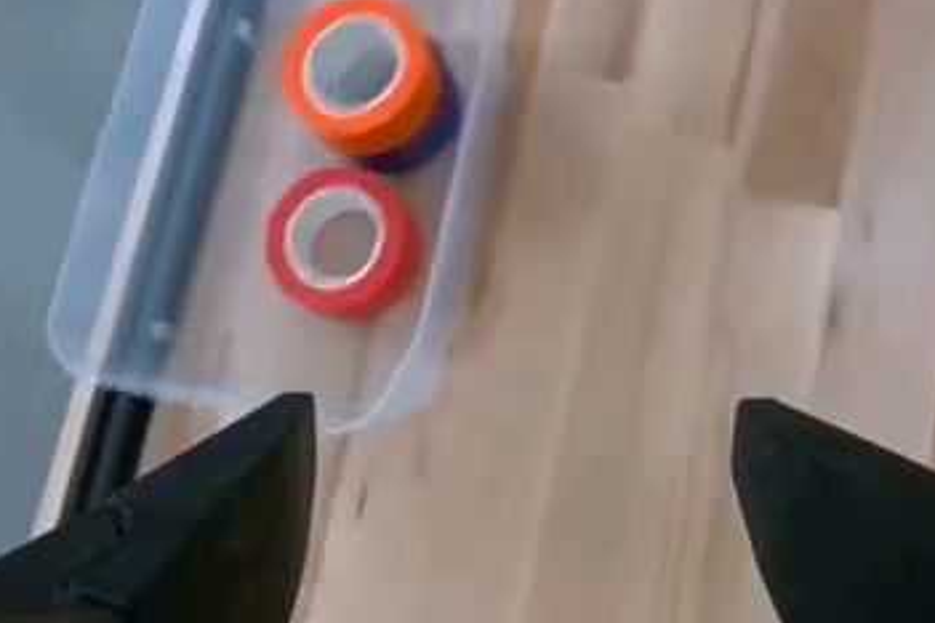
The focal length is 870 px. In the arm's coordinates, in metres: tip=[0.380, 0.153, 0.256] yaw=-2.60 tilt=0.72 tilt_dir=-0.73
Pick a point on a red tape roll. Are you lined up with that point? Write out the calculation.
Red tape roll: pixel (339, 246)
Going straight down, the gripper lands at: (651, 553)
Offset right in the picture ≈ -0.123 m
Offset up in the picture ≈ 0.130 m
Picture right, in the arm's axes = (cos(yaw), sin(yaw)) = (cos(-2.60), sin(-2.60)) = (-0.857, -0.516)
Picture up, in the arm's axes = (-sin(yaw), cos(yaw)) = (0.516, -0.857)
Move = offset right · picture right + offset up · picture up = -0.123 · (-0.857, -0.516) + 0.130 · (0.516, -0.857) = (0.172, -0.048) m
Target = tip + move = (0.380, 0.153) + (0.172, -0.048) = (0.552, 0.105) m
Length of the move = √(0.172² + (-0.048)²) = 0.179 m
Lined up (within 0.02 m)? 0.179 ≥ 0.02, so no
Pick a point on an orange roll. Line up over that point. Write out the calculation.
Orange roll: pixel (366, 73)
Going straight down, the gripper lands at: (651, 553)
Offset right in the picture ≈ -0.098 m
Offset up in the picture ≈ 0.188 m
Picture right, in the arm's axes = (cos(yaw), sin(yaw)) = (cos(-2.60), sin(-2.60)) = (-0.857, -0.516)
Picture up, in the arm's axes = (-sin(yaw), cos(yaw)) = (0.516, -0.857)
Move = offset right · picture right + offset up · picture up = -0.098 · (-0.857, -0.516) + 0.188 · (0.516, -0.857) = (0.181, -0.111) m
Target = tip + move = (0.380, 0.153) + (0.181, -0.111) = (0.561, 0.042) m
Length of the move = √(0.181² + (-0.111)²) = 0.212 m
Lined up before the move (within 0.02 m)? 0.212 ≥ 0.02, so no
